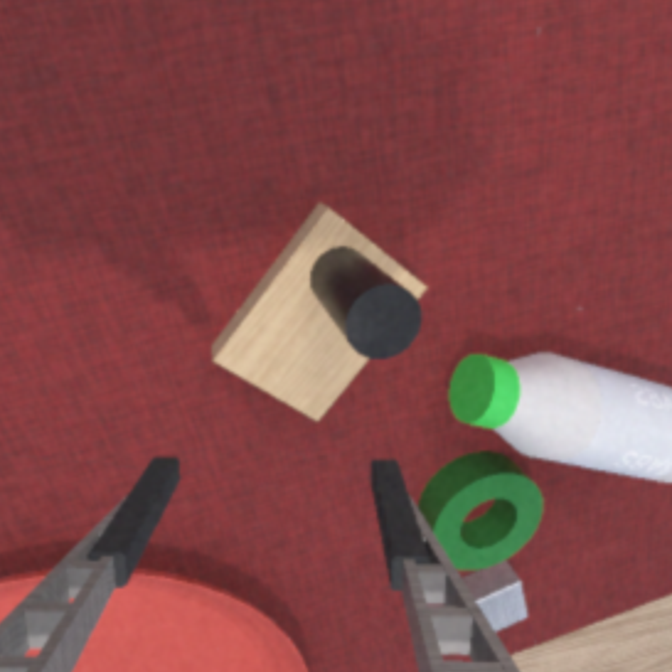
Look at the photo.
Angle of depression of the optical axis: 62 degrees
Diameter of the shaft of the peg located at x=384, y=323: 24 millimetres
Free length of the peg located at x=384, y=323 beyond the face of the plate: 48 millimetres
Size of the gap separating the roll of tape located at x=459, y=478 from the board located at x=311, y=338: 83 millimetres
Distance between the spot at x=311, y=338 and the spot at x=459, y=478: 113 millimetres
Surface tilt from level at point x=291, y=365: 0 degrees
